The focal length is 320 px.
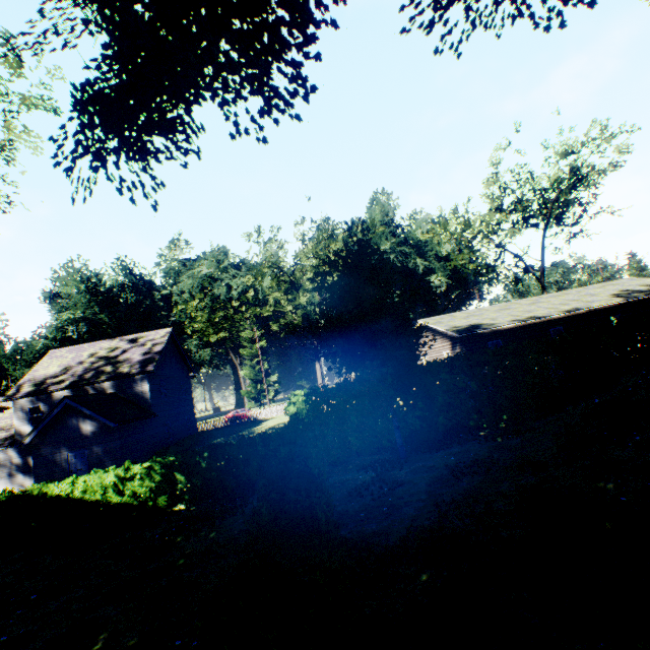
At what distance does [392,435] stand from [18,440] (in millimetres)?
28841

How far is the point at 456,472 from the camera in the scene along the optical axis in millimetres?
9531

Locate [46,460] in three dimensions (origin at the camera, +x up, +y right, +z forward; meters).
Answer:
(-8.51, -17.49, 20.39)

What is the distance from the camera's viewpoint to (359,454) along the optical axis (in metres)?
14.0

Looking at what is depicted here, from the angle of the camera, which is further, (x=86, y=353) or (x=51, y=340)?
(x=51, y=340)

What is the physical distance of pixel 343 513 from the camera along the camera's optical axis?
8.48m

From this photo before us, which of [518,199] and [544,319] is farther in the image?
[518,199]

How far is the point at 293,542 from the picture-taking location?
20.0 feet

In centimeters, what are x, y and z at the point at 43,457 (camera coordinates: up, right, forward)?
(-832, -1770, 2041)

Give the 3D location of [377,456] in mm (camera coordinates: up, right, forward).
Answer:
(-5308, 2111, 13117)

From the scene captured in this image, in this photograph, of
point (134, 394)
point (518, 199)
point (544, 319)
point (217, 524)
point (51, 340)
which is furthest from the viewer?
point (51, 340)

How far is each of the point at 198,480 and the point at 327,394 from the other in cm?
573

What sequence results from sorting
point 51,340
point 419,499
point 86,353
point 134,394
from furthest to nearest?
point 51,340 → point 86,353 → point 134,394 → point 419,499

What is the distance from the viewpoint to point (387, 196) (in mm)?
65375

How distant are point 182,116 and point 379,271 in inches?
356

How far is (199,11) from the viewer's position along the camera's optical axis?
8797mm

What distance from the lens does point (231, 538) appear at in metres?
8.39

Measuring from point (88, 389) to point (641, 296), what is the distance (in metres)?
42.9

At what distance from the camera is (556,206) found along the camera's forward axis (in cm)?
3769

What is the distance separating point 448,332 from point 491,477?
16.6 metres

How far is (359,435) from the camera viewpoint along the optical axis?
12.9 meters

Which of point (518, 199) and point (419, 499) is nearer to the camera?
point (419, 499)

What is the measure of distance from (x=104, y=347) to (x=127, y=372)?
6306 millimetres
